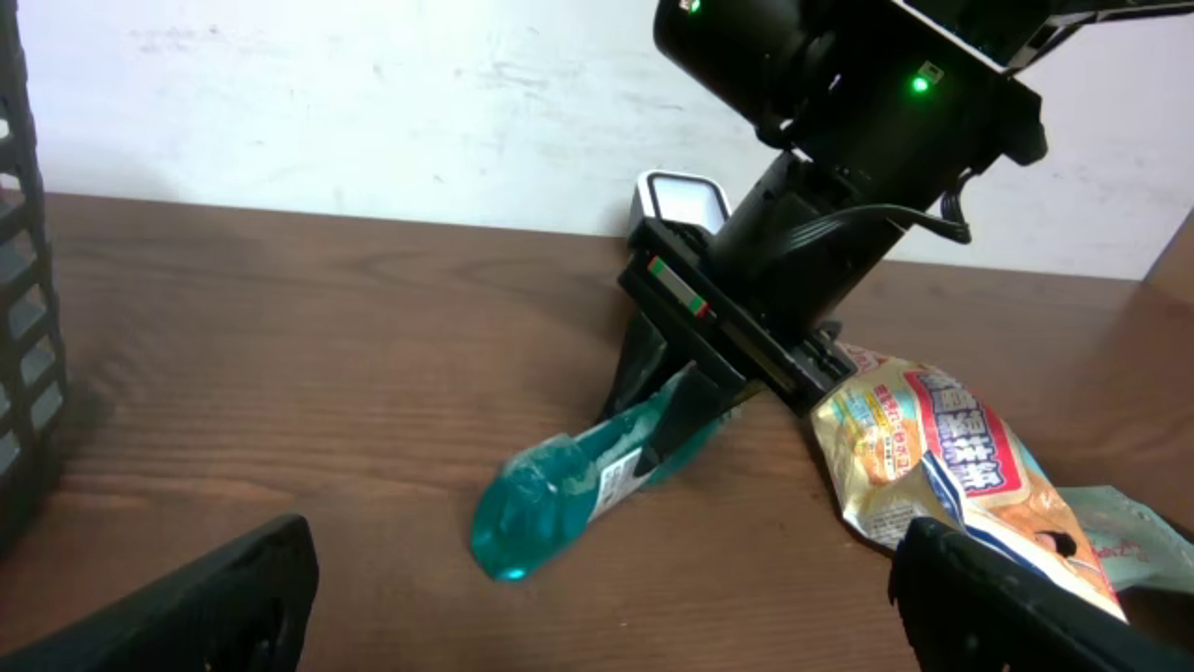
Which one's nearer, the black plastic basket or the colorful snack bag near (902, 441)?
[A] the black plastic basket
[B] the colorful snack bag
[A] the black plastic basket
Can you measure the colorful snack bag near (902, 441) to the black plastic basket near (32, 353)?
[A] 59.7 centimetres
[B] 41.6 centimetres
[B] 41.6 centimetres
